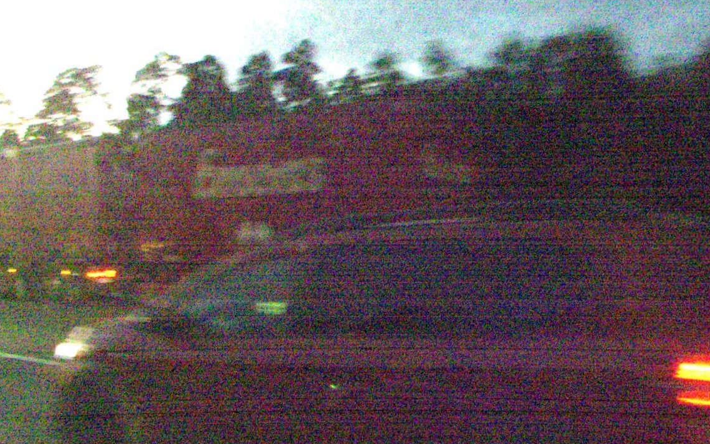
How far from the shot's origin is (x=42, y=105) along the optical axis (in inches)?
2955

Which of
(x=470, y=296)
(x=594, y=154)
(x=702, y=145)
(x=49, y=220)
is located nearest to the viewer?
(x=470, y=296)

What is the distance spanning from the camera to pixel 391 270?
292 centimetres

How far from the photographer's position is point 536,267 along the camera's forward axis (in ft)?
8.00

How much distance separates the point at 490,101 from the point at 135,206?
8648mm

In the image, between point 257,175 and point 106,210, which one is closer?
point 257,175

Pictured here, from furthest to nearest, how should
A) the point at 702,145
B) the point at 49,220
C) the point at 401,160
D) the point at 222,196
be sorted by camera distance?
the point at 702,145, the point at 49,220, the point at 222,196, the point at 401,160

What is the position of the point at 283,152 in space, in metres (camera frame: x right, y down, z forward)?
(-1.36, -1.27, 11.96)

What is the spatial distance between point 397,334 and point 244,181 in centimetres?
964

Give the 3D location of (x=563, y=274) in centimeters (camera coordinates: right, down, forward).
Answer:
(83, 20, 240)

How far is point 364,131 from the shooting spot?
10.9 metres

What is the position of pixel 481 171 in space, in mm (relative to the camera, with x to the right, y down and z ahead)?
(2168, -833, 10432)

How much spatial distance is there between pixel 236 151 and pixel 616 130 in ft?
88.2

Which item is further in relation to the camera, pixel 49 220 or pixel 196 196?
pixel 49 220

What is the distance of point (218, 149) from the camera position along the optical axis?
1300 cm

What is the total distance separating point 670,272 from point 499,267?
0.66 meters

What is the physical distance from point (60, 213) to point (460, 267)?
15884 millimetres

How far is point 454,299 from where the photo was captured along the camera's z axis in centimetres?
272

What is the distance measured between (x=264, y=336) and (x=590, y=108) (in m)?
34.3

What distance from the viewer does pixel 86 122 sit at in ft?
235

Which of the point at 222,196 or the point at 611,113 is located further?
the point at 611,113

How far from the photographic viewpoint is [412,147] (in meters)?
10.3

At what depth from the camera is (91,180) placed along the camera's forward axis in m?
15.6
